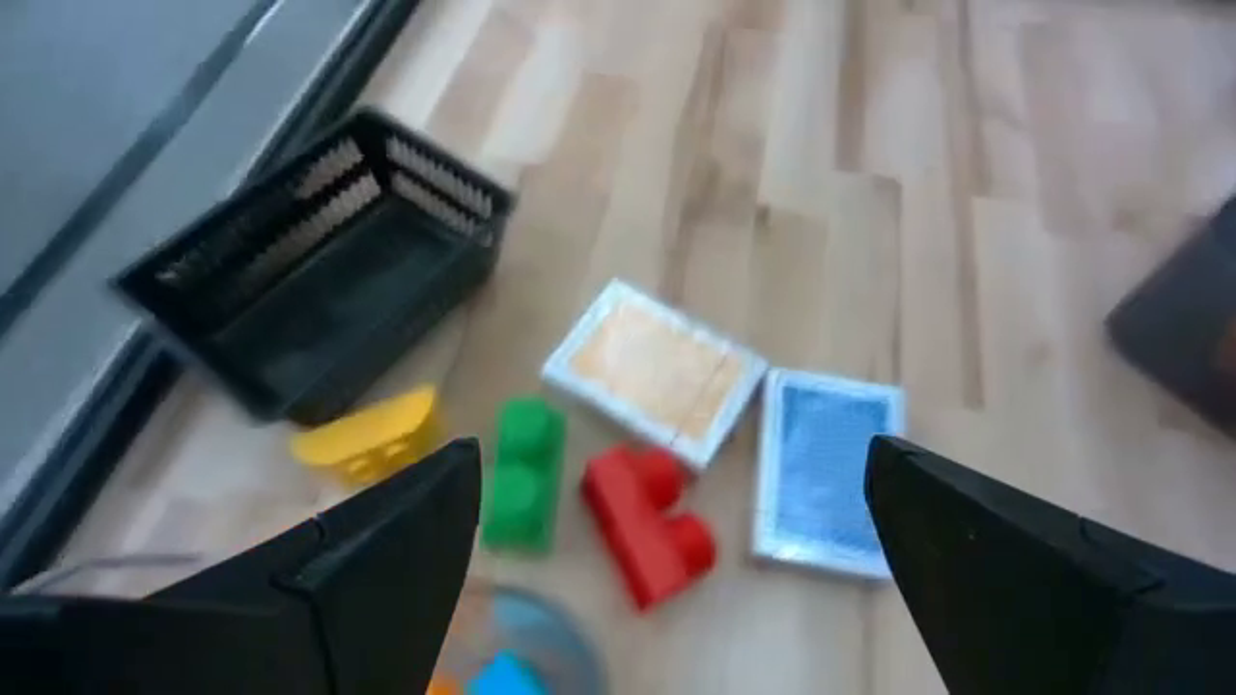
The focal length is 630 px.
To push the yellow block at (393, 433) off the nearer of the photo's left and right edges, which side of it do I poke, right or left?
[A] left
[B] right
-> [B] right
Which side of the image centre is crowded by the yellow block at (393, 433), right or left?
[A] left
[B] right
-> [A] left
